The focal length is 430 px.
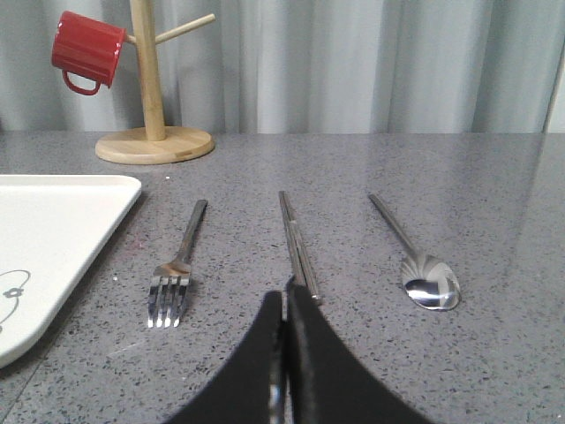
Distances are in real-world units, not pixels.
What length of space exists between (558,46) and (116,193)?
2.041ft

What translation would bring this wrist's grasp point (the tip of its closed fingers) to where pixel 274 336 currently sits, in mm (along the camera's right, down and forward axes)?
(-4, -5, -29)

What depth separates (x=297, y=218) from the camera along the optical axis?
39.1 centimetres

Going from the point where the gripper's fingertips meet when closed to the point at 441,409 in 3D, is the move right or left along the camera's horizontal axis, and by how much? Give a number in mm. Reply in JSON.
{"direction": "right", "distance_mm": 73}

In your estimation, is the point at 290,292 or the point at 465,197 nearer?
the point at 290,292

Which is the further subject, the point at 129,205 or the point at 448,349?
the point at 129,205

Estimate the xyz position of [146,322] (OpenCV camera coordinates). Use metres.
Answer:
(-0.079, 0.072, 0.258)

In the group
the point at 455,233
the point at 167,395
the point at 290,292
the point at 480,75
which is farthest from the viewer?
the point at 480,75

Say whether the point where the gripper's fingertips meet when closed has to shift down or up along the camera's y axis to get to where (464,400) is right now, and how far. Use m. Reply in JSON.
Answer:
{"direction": "down", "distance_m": 0.063}

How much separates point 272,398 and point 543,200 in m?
0.449

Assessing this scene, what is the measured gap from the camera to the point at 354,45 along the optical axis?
615mm

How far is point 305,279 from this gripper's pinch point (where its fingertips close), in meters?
0.184

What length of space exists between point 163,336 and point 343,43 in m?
0.500

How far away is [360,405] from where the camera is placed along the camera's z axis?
0.211 ft

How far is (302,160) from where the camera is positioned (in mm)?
547

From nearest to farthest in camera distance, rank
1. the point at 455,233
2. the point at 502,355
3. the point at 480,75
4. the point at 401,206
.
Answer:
the point at 502,355 < the point at 455,233 < the point at 401,206 < the point at 480,75

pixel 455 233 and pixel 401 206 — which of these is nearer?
pixel 455 233

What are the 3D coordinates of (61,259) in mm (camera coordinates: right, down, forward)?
(-159, 42, 320)

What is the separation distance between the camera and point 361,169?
1.695ft

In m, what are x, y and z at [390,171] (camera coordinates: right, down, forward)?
(0.129, -0.035, 0.508)

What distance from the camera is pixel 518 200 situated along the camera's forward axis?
434 millimetres

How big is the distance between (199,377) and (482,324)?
166mm

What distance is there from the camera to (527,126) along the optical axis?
26.37 inches

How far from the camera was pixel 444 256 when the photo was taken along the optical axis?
332 millimetres

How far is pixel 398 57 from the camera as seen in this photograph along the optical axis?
63.8cm

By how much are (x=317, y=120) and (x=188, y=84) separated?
19.9cm

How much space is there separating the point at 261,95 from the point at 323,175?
0.208 metres
